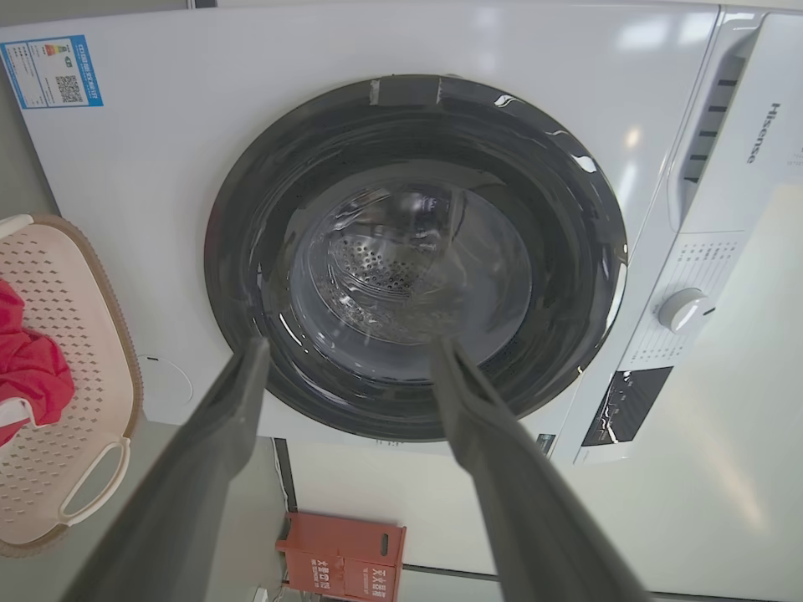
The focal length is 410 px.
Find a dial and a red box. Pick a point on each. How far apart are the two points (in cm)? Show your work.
Dial: at (682, 308), depth ≈ 52.1 cm
Red box: at (342, 556), depth ≈ 177.1 cm
Difference across the image ≈ 114.6 cm
Depth difference = 177.1 - 52.1 = 125.0 cm
Straight-line distance = sqrt(difference across the image^2 + depth difference^2) = sqrt(114.6^2 + 125.0^2) = 169.6 cm
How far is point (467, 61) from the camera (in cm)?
39.4
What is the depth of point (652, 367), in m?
0.588
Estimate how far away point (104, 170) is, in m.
0.512
